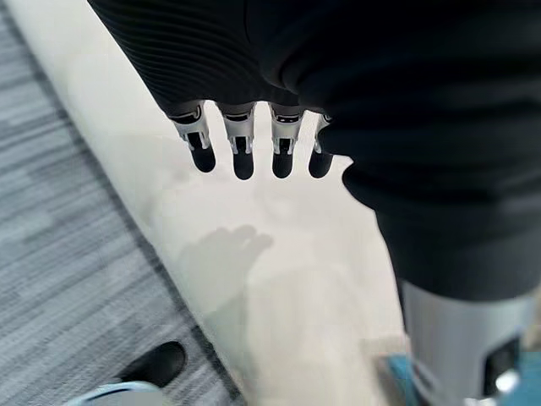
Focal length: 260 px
Compare the depth of the point at (x=26, y=289) and the point at (x=520, y=283); which is closer to the camera?
Answer: point at (x=520, y=283)
distance camera the point at (x=313, y=275)
(Unit: mm) Just the number.
Answer: 321
The point at (x=313, y=275) to the point at (x=26, y=289), how far in mm? Just the number.
Answer: 656
In this picture, how far from the camera is the point at (x=68, y=351) in mm? Just the number.
Answer: 574
Please tell me whether the point at (x=251, y=265) or the point at (x=35, y=259) is farther from the camera.
Answer: point at (x=35, y=259)
Is the point at (x=434, y=375) more distant from the camera than 100 mm? Yes or no?
Answer: no
